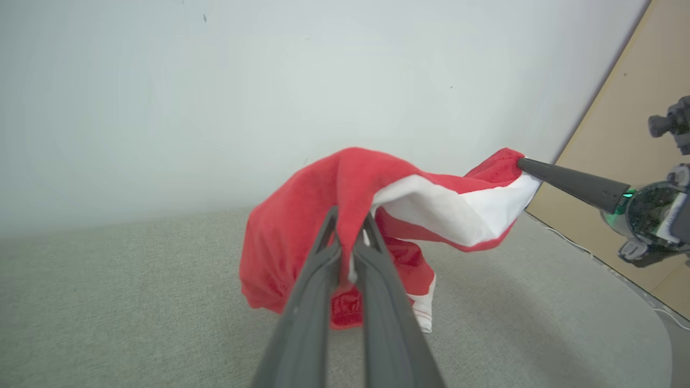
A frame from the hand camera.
(1) From the camera's point of view, which is nearer: the surface at (165, 144) or the surface at (146, 291)?
Solution: the surface at (146, 291)
(2) please estimate depth for the surface at (71, 20)
[centimeters]
Solution: 30.5 centimetres
(3) how far away is the surface at (450, 308) from the camera in this shot
[centimeters]
Solution: 30.3 centimetres
(4) Please report the distance between the lens and the surface at (102, 316). [centimeters]
Solution: 21.6 centimetres
(5) Give me the range from the camera to the surface at (177, 254). [centimeters]
Solution: 29.4 centimetres
(6) Please compute the straight-line distance between the surface at (146, 291) and the surface at (177, 254). [centimeters]
Solution: 5.4 centimetres
(7) Estimate the real-world distance between the surface at (102, 316) and the surface at (450, 308). [centimeters]
Solution: 34.9 centimetres
(8) How far is it from the surface at (165, 144) over to the surface at (71, 20) in centimeters?
Solution: 19.4 centimetres
